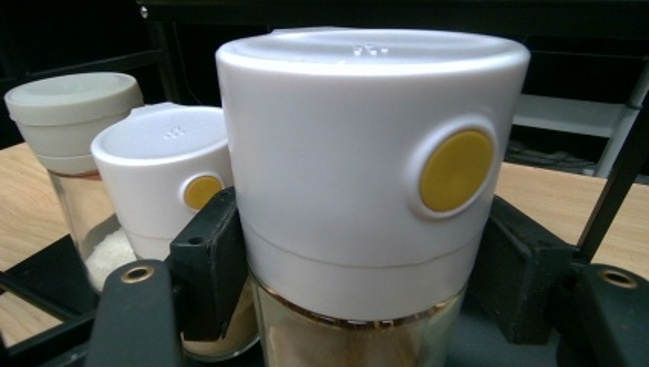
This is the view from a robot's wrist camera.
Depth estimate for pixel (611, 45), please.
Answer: About 1.363 m
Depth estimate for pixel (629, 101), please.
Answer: About 1.336 m
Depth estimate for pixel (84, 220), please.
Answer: About 0.183 m
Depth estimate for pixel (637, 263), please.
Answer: About 0.261 m
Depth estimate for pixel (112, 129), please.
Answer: About 0.137 m
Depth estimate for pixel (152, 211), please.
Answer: About 0.122 m
